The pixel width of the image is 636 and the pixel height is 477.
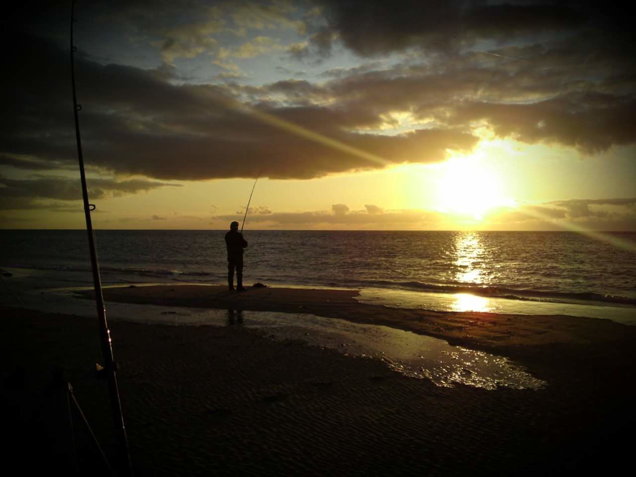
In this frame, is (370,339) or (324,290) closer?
(370,339)

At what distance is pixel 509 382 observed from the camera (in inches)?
247

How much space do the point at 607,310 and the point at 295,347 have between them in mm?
12653

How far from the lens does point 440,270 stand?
34469 millimetres

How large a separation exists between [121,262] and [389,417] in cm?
4013

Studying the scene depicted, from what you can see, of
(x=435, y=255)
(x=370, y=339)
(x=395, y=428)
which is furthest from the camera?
(x=435, y=255)

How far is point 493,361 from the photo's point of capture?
293 inches

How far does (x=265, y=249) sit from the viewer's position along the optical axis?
225ft

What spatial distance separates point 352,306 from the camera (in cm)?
1363

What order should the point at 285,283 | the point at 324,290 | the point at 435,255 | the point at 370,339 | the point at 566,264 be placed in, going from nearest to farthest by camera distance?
the point at 370,339, the point at 324,290, the point at 285,283, the point at 566,264, the point at 435,255

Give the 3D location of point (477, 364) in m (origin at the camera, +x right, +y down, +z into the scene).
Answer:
(2.90, 2.29, 7.23)

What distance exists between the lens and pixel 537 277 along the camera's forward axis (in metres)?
28.5

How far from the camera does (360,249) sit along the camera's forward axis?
68.2m

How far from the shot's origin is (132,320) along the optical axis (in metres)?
10.9

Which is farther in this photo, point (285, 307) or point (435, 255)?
point (435, 255)

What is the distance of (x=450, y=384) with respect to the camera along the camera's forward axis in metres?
6.12

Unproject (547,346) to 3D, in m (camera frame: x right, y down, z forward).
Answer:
(4.85, 2.28, 8.38)

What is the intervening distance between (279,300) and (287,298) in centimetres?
50

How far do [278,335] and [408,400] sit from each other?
4.24 m

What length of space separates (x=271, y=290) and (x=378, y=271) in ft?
55.1

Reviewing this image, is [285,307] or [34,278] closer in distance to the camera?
[285,307]

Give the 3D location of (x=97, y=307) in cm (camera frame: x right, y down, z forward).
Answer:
(-181, 57, 325)

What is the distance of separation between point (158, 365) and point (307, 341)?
3.12 metres
